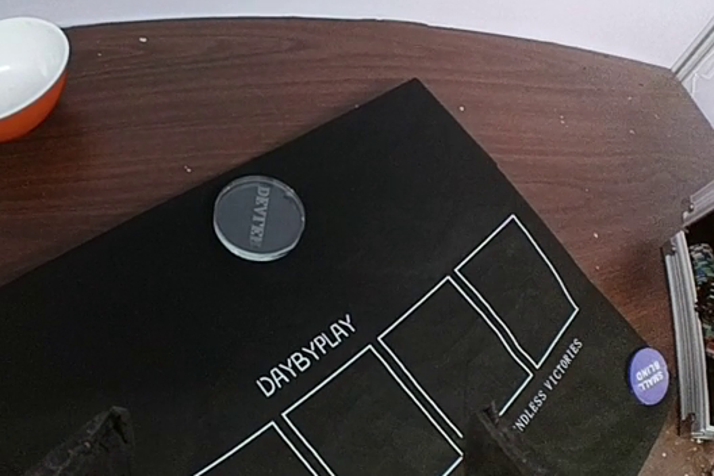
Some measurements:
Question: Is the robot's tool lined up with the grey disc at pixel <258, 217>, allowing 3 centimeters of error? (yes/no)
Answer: no

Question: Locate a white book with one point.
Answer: not visible

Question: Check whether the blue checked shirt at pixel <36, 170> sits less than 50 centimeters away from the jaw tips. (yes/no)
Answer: can't see any blue checked shirt

